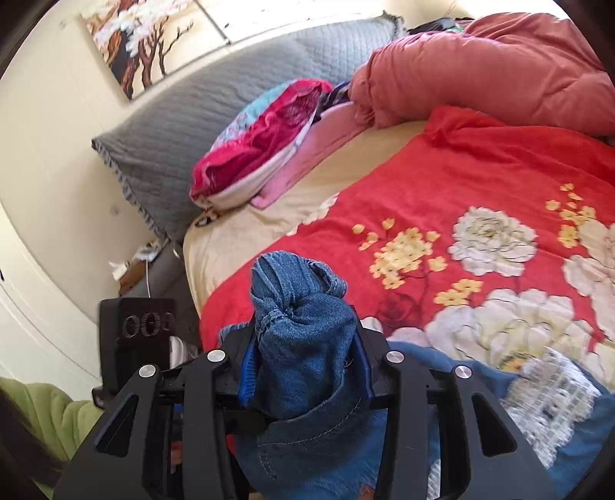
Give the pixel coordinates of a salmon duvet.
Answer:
(481, 69)

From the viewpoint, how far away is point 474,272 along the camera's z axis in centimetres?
19.8

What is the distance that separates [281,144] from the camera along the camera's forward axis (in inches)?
26.58

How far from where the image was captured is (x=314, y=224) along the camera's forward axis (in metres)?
0.400

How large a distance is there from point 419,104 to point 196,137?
32.58 inches

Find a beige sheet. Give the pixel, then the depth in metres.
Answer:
(238, 239), 0.540 metres

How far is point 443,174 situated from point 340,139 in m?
0.503

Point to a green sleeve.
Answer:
(50, 408)

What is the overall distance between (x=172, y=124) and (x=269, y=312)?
1.015 meters

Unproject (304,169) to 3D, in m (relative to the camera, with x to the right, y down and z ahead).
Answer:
(-0.004, -0.256, 0.688)

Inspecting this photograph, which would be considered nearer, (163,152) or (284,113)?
(284,113)

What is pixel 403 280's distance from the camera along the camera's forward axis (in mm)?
243

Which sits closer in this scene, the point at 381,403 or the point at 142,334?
the point at 381,403

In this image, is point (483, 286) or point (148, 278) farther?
point (148, 278)

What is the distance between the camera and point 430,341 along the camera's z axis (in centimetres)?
17.4

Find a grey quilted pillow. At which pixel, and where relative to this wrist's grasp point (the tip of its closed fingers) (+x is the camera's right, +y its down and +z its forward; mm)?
(185,115), offset (-505, -611, 643)

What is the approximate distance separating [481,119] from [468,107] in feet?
0.204

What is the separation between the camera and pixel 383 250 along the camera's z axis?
0.953 feet

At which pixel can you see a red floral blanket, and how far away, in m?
(481, 173), 0.285 m

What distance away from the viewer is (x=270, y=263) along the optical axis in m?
0.115

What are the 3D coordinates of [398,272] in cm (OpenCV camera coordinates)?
(10.6, 2.2, 25.5)

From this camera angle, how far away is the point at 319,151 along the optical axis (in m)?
0.725
